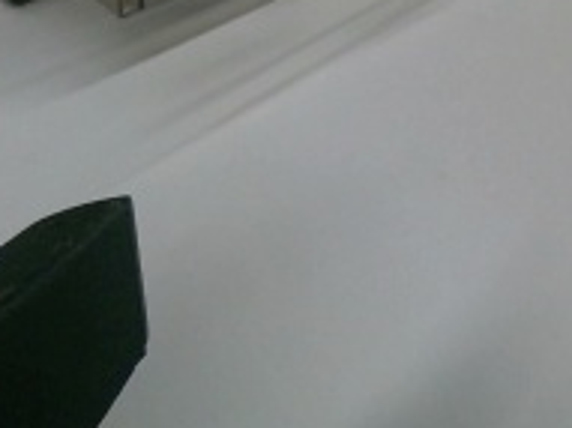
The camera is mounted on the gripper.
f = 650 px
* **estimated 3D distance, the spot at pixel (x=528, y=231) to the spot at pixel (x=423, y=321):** 0.052 m
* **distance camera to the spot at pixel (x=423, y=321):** 0.184 m
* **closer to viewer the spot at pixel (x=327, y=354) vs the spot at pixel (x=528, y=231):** The spot at pixel (x=327, y=354)
